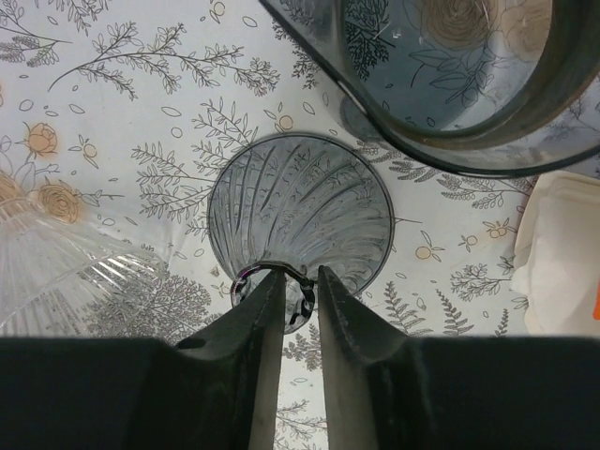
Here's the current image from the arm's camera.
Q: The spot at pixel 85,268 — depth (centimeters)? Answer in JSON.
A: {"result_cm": 24}
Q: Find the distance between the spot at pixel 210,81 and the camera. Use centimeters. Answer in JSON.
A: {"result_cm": 19}
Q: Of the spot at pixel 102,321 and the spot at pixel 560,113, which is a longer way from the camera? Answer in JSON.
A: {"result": "spot at pixel 102,321"}
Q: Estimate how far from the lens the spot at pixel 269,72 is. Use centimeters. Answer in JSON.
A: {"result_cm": 19}
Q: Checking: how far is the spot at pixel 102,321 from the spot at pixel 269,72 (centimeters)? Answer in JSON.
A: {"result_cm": 20}
